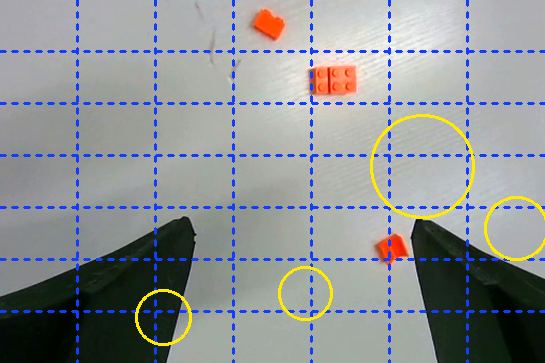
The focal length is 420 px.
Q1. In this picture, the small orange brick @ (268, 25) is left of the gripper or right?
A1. Left.

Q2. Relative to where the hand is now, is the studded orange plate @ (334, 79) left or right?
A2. Right.

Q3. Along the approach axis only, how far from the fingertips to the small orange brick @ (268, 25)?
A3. 137 millimeters.

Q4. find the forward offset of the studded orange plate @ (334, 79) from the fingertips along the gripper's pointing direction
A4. 121 millimeters.

